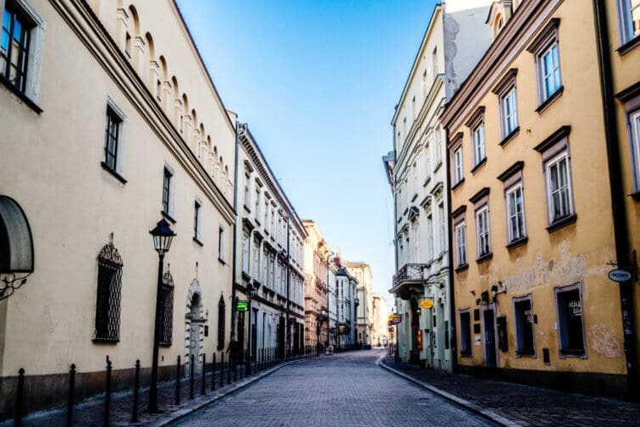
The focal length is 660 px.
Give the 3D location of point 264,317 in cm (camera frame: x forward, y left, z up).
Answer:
(4019, 340, -635)

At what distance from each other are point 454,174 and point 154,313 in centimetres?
1318

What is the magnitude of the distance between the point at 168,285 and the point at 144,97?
593cm

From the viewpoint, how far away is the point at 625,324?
504 inches

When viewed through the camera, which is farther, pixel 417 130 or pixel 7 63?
pixel 417 130

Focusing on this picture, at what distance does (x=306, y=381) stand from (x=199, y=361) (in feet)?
17.0

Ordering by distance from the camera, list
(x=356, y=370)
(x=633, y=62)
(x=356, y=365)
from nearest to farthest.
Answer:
(x=633, y=62) < (x=356, y=370) < (x=356, y=365)

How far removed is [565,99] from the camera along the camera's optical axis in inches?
617

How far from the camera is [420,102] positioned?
1285 inches

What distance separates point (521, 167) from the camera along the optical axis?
60.5 feet

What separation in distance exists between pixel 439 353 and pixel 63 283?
61.8ft

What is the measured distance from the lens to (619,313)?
1311 cm

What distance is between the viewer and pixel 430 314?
97.8ft

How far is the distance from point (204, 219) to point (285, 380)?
7.43 metres

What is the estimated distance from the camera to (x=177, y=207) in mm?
21436

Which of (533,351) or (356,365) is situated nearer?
(533,351)

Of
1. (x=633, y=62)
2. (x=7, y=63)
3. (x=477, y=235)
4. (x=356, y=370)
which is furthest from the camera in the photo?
(x=356, y=370)

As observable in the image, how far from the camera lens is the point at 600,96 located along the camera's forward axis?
45.3ft

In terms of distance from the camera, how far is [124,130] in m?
16.1

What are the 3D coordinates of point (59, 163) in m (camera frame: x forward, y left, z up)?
(12.16, 4.83, 0.93)

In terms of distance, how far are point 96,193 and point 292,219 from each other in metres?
40.6

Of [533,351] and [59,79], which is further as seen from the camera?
[533,351]

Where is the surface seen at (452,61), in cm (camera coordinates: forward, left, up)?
(2735, -551, 632)
